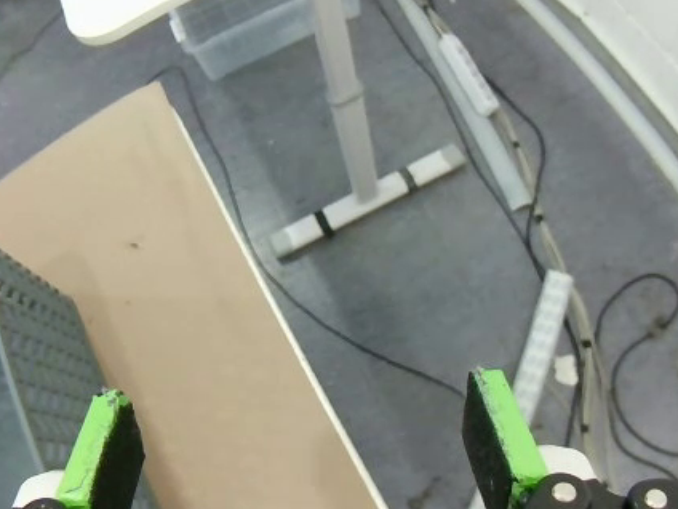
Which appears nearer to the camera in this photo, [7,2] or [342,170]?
[342,170]

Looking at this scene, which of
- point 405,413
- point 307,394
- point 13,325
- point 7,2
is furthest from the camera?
point 7,2

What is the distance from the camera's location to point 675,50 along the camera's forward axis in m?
1.221

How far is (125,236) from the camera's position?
0.469 meters

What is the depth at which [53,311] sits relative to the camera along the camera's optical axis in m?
0.387

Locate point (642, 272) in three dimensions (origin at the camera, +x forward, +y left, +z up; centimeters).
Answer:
(130.3, -75.0, -4.2)

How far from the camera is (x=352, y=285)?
4.599 feet

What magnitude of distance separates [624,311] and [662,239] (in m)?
0.238

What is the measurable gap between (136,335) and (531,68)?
1.496 metres

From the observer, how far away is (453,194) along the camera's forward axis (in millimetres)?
1472

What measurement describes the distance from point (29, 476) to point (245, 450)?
7.16 inches

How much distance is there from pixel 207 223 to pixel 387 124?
1.177 m

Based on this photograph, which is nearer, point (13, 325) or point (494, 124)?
point (13, 325)

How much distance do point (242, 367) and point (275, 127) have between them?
1.270 meters

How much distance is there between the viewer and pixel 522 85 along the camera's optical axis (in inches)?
61.53

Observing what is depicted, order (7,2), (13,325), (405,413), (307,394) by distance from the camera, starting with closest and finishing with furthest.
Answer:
(13,325) → (307,394) → (405,413) → (7,2)

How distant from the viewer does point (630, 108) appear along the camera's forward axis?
145.4 cm

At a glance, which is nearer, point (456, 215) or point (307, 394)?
point (307, 394)

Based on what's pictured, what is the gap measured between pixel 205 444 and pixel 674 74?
1.435m

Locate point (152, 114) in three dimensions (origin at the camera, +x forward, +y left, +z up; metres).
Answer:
(0.516, 0.174, 0.132)

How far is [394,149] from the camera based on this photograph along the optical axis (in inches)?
60.34

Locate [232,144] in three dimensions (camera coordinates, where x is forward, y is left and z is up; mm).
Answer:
(1589, 297, 308)

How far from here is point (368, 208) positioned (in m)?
1.432
